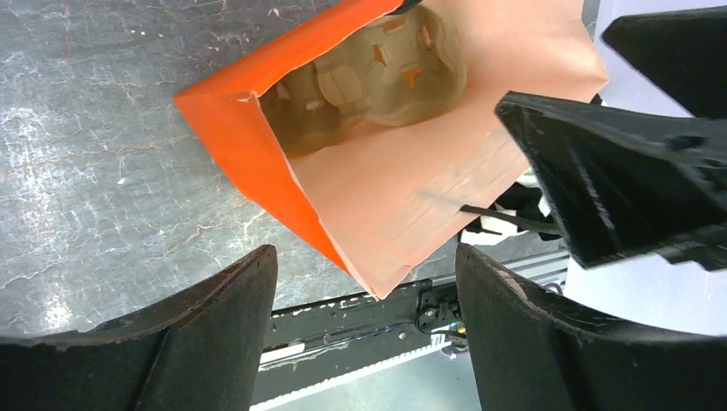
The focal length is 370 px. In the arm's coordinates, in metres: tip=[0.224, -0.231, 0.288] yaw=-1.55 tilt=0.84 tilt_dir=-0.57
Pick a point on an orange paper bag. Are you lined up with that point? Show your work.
Orange paper bag: pixel (525, 51)
Where the gripper would land, going straight down: (223, 177)
Error right in the image ~ 0.169 m
Error up in the image ~ 0.102 m
Image right, in the arm's axes = (cos(yaw), sin(yaw)) = (cos(-1.55), sin(-1.55)) = (0.021, -1.000)
Image up, in the arm's axes = (-sin(yaw), cos(yaw)) = (1.000, 0.021)
Move = error right * image right + error up * image up = 0.169 * (0.021, -1.000) + 0.102 * (1.000, 0.021) = (0.106, -0.167) m
Target = tip + move = (0.224, -0.231) + (0.106, -0.167) = (0.330, -0.398) m
Distance to move = sqrt(0.106**2 + (-0.167)**2) = 0.198 m
Lined up (within 0.02 m)? 0.198 >= 0.02, so no
